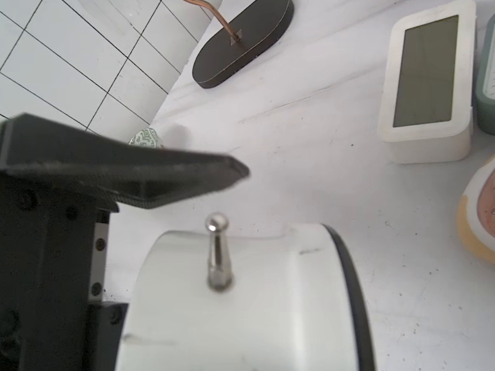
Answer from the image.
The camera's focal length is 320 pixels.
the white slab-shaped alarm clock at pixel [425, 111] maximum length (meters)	0.144
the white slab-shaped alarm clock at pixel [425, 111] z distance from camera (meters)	0.281
